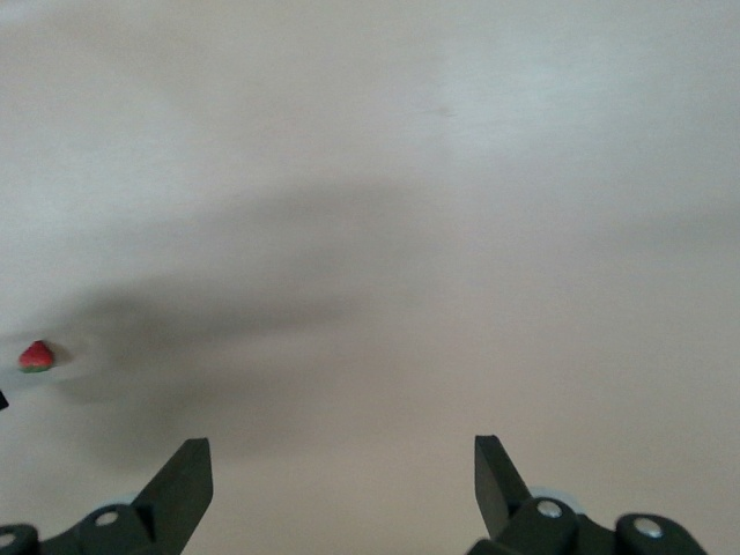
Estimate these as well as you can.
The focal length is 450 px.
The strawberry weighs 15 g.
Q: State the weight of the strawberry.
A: 15 g
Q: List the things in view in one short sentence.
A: A small strawberry and the black fingers of a gripper are in view, along with a bit of something black at the left edge.
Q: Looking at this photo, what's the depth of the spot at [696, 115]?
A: Approximately 42.6 cm
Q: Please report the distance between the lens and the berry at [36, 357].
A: Approximately 52.8 cm
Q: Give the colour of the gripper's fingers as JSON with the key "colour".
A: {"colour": "black"}
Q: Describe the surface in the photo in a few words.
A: A plain, pale, smooth surface
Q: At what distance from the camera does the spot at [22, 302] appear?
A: Approximately 52.3 cm
